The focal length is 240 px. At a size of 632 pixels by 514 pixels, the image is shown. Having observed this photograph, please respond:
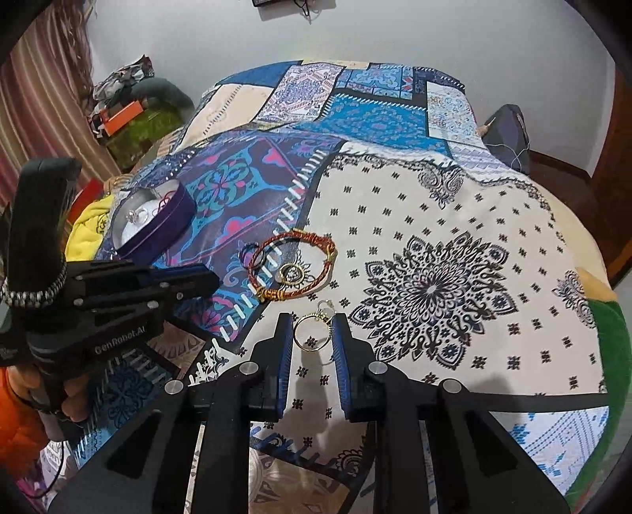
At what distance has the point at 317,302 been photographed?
0.521 ft

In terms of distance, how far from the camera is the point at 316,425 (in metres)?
0.105

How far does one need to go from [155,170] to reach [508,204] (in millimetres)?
412

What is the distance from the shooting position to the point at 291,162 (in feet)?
0.734

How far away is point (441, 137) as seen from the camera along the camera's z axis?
0.348 metres

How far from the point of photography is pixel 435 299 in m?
0.121

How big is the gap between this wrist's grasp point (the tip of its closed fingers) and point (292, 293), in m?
0.039

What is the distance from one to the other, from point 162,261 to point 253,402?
0.184 metres

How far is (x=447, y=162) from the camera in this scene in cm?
19.6

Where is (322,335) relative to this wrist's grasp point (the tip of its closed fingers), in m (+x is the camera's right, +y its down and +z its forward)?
(0.008, 0.008, 0.015)

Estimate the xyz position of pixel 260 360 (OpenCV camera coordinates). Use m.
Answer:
(-0.017, 0.035, 0.080)

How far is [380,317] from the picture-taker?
138mm

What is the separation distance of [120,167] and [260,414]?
200.6cm

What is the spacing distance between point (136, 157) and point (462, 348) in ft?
6.005

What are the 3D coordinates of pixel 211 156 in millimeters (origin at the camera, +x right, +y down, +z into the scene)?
(-120, -131, 267)

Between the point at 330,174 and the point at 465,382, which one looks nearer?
the point at 465,382

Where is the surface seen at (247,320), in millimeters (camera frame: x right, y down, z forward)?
(-40, 38, 154)

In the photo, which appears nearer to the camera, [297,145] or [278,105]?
[297,145]

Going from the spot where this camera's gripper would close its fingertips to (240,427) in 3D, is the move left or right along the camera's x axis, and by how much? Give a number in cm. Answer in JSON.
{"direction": "left", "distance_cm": 1.9}

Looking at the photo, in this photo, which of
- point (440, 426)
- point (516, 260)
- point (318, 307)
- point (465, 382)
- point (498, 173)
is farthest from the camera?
point (498, 173)

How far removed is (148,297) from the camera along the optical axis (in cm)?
11.8

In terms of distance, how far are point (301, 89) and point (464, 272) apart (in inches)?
23.70

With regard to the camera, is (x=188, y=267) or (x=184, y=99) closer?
(x=188, y=267)

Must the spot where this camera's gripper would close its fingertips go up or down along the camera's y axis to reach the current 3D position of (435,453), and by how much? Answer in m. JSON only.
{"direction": "down", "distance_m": 0.019}

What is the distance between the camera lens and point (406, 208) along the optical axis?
0.582ft

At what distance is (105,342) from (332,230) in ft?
0.542

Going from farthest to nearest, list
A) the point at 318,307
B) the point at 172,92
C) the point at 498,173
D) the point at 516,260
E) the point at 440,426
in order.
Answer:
the point at 172,92
the point at 498,173
the point at 318,307
the point at 516,260
the point at 440,426
